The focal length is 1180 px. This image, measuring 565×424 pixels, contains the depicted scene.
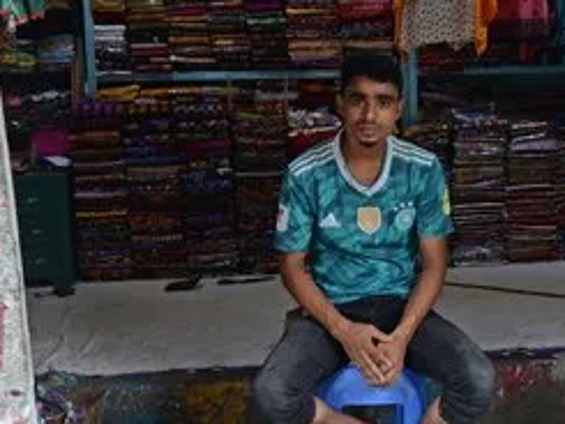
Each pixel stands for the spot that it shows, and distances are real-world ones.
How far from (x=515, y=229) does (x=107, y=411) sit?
2429 millimetres

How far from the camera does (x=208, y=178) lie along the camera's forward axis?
18.7ft

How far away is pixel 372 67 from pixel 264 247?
8.47 feet

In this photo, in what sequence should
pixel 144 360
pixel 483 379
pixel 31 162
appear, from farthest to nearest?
pixel 31 162, pixel 144 360, pixel 483 379

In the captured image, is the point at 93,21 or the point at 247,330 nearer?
the point at 247,330

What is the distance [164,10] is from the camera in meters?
5.70

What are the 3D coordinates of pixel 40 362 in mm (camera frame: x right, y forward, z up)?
(-809, 4052, -509)

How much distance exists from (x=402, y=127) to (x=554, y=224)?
862 millimetres

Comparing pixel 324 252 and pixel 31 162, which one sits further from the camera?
pixel 31 162

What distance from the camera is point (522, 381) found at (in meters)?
3.94

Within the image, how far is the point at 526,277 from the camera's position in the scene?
5143 mm

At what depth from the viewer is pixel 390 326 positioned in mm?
3399

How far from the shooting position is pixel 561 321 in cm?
433

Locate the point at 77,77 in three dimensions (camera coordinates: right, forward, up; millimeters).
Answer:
(-963, 5746, 635)

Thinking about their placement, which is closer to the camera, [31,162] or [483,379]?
[483,379]

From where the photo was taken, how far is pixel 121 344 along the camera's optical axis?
14.0 feet

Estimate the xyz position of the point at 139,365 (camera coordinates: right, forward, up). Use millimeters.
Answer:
(-474, 3992, -513)

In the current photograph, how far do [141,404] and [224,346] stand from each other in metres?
0.40

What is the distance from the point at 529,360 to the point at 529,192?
1759 millimetres

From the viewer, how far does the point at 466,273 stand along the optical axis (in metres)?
5.28

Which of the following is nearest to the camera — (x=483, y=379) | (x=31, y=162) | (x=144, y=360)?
(x=483, y=379)

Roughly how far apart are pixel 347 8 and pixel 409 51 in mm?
431

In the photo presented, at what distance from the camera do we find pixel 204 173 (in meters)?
5.72
